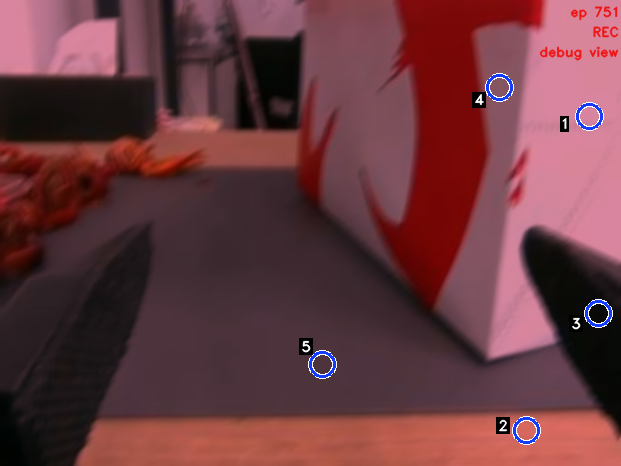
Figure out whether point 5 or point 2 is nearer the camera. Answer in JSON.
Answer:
{"value": "point 2"}
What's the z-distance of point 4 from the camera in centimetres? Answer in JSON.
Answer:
{"value_cm": 22.1}
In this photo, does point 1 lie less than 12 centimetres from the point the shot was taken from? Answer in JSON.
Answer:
{"value": false}
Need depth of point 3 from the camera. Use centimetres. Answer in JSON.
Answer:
{"value_cm": 9.4}
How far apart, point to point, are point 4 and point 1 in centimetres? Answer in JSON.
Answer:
{"value_cm": 5.3}
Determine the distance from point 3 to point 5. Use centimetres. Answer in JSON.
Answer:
{"value_cm": 16.3}
